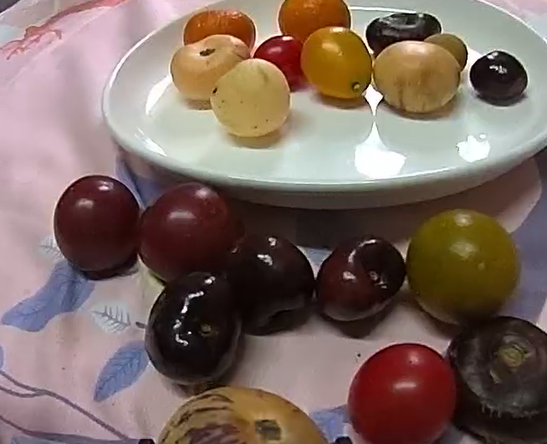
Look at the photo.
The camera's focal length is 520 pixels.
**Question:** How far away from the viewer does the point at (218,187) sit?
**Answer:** around 20.0cm

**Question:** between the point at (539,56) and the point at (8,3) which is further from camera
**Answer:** the point at (8,3)

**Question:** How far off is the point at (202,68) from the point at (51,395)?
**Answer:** around 19.0cm

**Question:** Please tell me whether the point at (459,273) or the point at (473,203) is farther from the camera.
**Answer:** the point at (473,203)

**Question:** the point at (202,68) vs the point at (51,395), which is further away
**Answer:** the point at (202,68)

